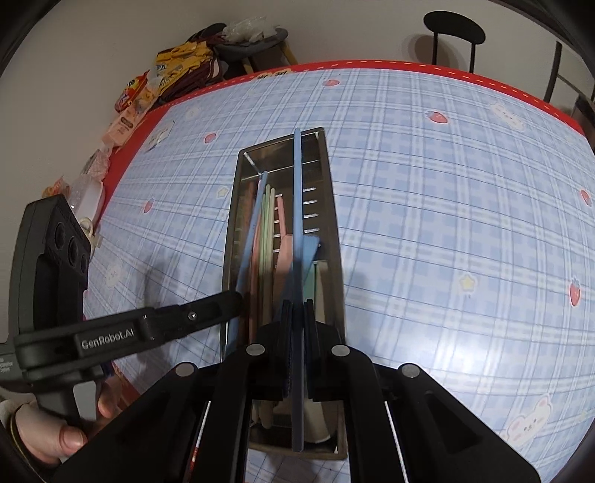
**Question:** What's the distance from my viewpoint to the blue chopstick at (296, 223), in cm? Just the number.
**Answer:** 15.5

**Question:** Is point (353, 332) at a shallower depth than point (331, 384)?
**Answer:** No

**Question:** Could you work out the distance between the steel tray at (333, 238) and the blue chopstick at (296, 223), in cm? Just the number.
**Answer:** 2.9

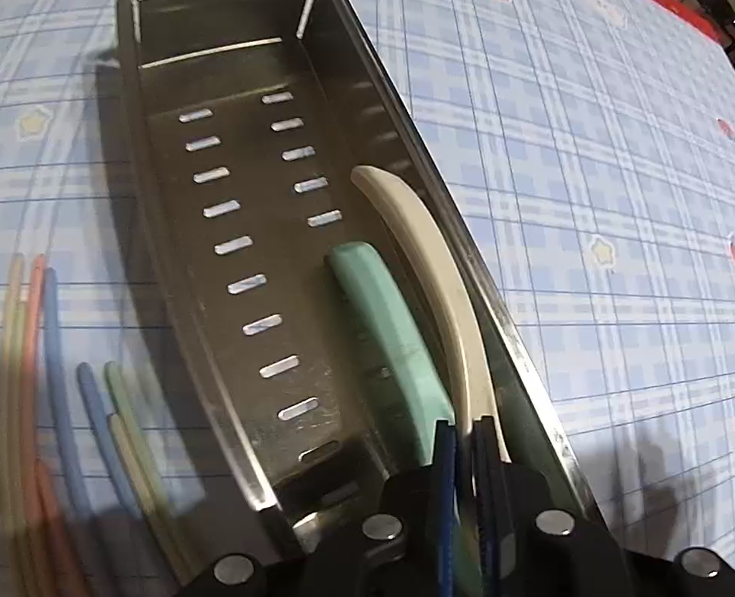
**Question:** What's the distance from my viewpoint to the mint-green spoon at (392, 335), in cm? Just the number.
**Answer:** 15.6

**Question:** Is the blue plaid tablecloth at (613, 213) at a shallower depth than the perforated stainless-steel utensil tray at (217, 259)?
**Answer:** No

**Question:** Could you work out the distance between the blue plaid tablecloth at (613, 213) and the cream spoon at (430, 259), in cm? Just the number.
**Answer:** 16.8

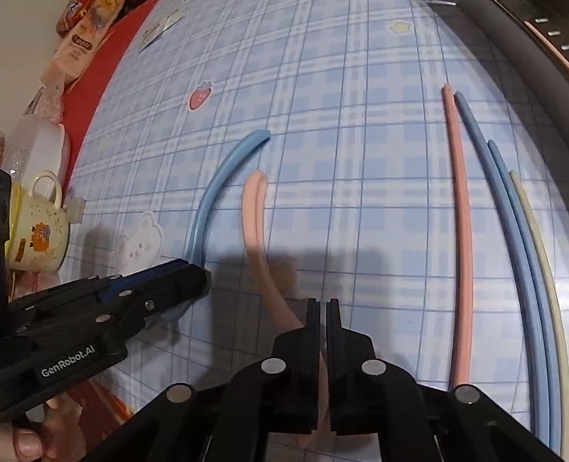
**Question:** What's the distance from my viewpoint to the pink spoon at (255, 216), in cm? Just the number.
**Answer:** 18.1

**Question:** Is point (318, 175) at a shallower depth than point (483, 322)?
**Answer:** No

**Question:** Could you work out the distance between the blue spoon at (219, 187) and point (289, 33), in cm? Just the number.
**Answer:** 14.5

